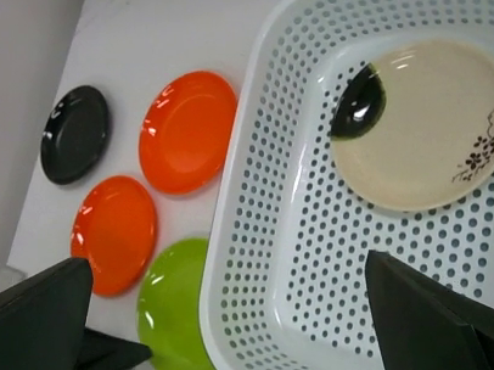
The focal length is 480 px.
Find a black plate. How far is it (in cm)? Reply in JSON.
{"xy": [76, 133], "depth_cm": 70.2}
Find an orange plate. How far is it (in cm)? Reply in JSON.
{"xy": [189, 121], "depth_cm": 57.8}
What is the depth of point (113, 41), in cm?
70.9
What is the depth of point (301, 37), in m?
0.450
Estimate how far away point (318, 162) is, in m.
0.464
